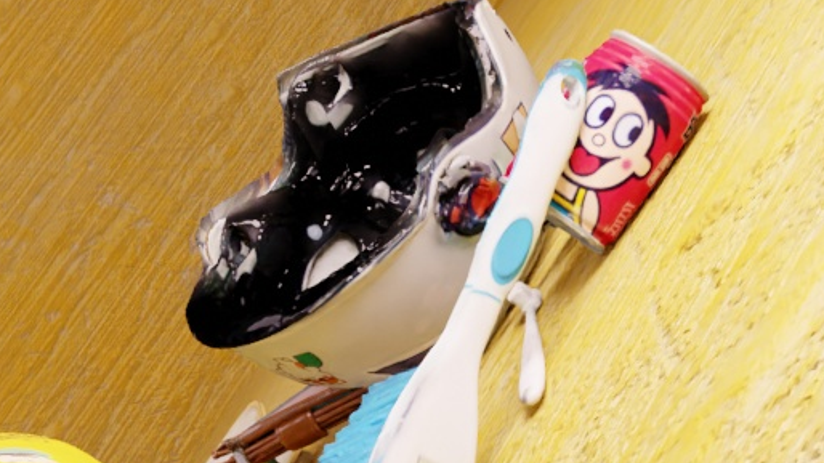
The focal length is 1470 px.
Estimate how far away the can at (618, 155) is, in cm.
73.9
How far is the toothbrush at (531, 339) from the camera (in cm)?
75.0
